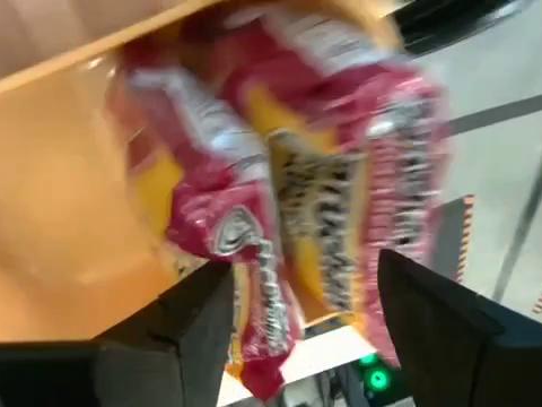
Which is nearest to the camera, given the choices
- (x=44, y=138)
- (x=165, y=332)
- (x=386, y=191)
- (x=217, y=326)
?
(x=165, y=332)

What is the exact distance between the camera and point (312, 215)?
12.5 cm

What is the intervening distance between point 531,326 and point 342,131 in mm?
53

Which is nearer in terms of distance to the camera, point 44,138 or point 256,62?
point 256,62

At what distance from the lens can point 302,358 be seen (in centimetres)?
34.9

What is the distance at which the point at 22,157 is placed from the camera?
6.61 inches

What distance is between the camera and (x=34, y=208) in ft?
0.60

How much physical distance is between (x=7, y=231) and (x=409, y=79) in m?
0.20

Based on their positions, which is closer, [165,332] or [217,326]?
[165,332]

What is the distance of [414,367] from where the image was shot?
82mm

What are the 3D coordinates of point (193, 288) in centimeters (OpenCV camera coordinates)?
(-1.7, 1.8, 7.9)

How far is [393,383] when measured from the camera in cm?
155.7

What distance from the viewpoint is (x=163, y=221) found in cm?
8.9

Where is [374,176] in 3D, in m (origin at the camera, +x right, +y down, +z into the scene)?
(0.028, -0.007, 0.100)

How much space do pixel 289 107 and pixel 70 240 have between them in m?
0.16

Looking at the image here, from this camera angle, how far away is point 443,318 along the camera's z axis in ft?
0.23

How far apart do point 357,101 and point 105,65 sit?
0.391 feet
